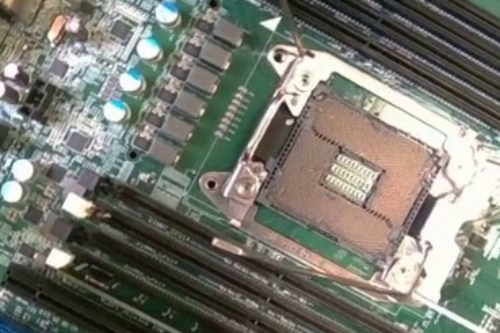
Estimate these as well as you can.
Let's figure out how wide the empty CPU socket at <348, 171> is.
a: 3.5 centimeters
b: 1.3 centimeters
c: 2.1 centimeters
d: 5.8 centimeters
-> d
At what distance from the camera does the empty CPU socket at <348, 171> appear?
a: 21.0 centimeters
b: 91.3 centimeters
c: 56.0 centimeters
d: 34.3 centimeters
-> a
